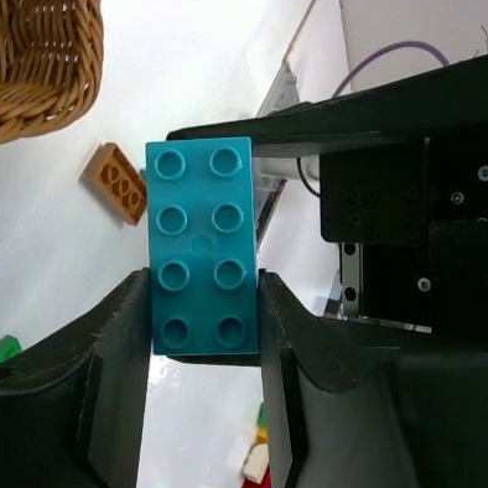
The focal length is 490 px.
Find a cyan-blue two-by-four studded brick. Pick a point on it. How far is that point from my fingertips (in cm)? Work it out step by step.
Where the fingertips would meet: pixel (204, 280), depth ≈ 14.9 cm
Cyan-blue two-by-four studded brick: pixel (201, 200), depth ≈ 14.1 cm
Ahead = object depth - fingertip depth = 14.1 - 14.9 = -0.8 cm
Right of the fingertips ≈ 0.0 cm
Down from the fingertips ≈ -2.4 cm
Total distance = √(ahead² + right² + down²) = √((-0.8)² + 0.0² + (-2.4)²) = 2.5 cm
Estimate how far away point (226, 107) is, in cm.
49.3
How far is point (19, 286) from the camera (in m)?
0.30
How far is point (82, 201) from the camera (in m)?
0.34
